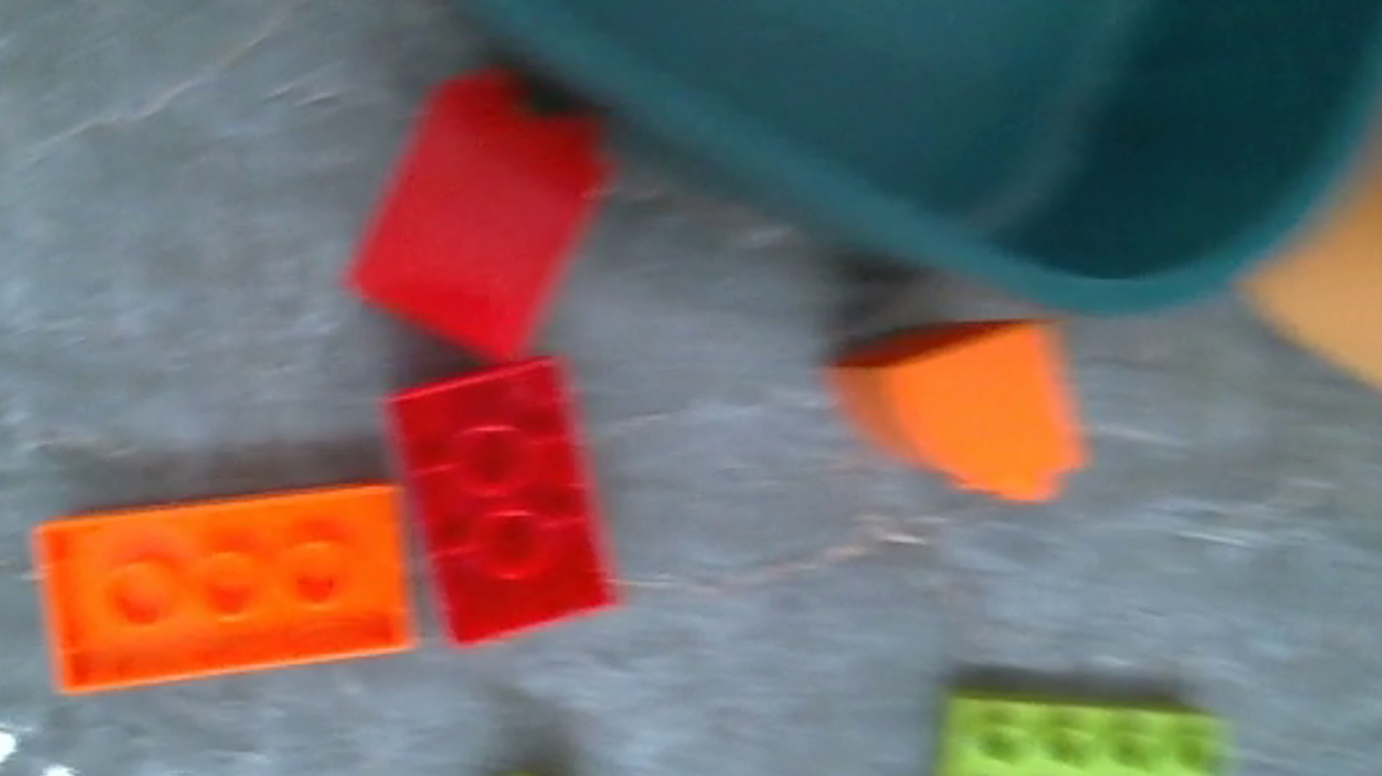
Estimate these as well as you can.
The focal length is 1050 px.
**Would a person facing the camera see the red brick seen at 498,498 to the right of the long orange brick seen at 221,583?**
no

**To get the long orange brick seen at 221,583 centred in the shot as soon as possible, should the camera turn left or right?**
left

